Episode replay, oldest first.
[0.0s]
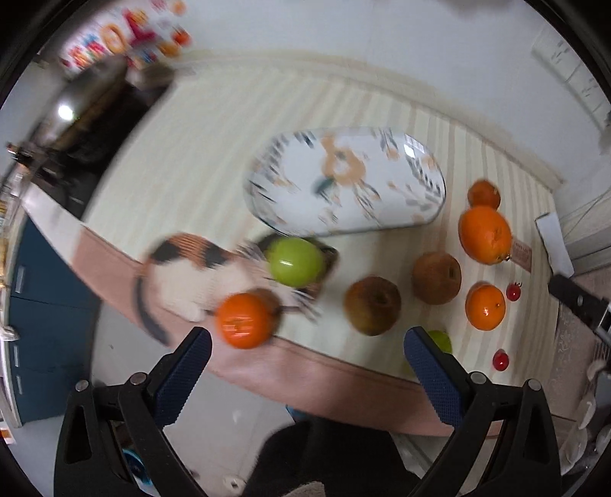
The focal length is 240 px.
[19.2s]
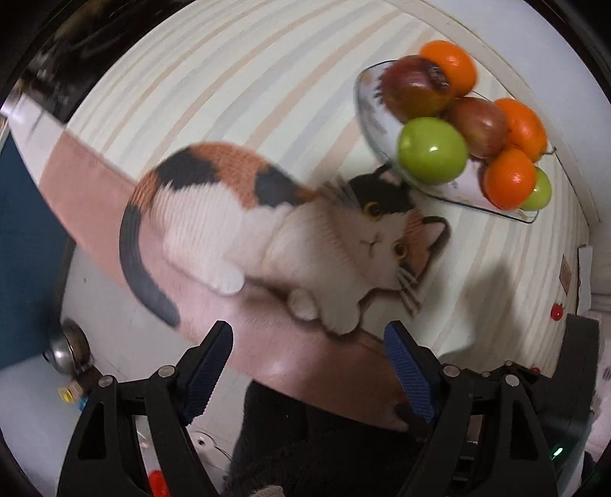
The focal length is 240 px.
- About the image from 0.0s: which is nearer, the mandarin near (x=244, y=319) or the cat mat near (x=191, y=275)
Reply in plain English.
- The mandarin is closer.
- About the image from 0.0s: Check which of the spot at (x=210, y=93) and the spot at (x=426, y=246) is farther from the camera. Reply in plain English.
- The spot at (x=210, y=93) is the farther one.
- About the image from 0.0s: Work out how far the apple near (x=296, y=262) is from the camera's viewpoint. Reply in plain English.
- It's 0.225 metres away.
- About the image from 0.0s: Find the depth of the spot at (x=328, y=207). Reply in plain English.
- Somewhere near 0.278 metres.
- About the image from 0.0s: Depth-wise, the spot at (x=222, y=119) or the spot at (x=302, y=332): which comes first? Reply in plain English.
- I'd say the spot at (x=302, y=332).
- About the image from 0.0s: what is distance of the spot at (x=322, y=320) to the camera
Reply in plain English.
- It's about 0.254 metres away.
